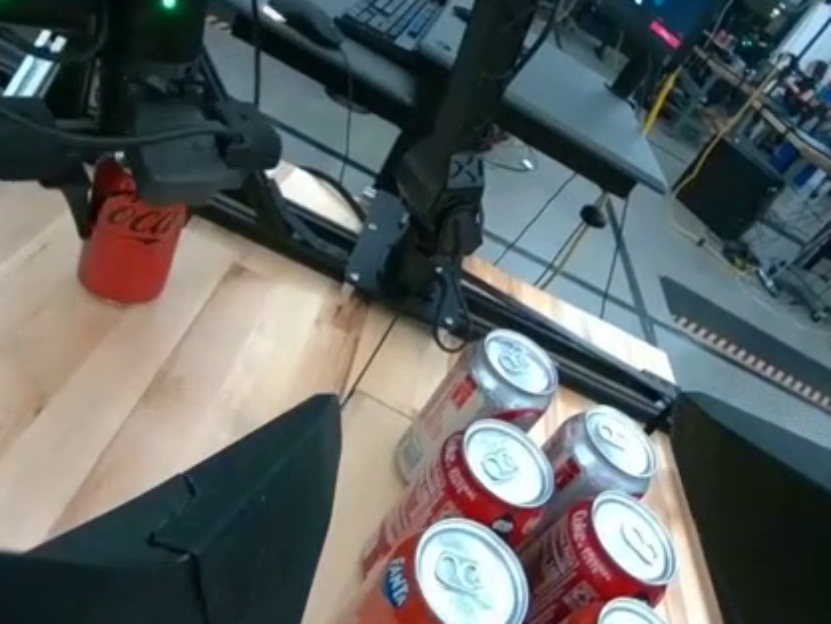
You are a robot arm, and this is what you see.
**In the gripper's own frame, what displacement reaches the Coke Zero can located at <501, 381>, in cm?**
Move the gripper 1.7 centimeters to the right, 12.3 centimeters down and 25.2 centimeters forward.

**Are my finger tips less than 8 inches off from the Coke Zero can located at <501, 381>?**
nope

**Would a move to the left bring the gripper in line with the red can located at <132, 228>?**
yep

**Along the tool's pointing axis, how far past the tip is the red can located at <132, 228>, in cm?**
Estimated 35.6 centimeters.

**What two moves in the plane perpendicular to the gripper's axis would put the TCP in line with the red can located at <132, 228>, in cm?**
The alignment correction needed for the red can located at <132, 228> in the gripper's own frame is 24.3 centimeters to the left and 5.4 centimeters down.

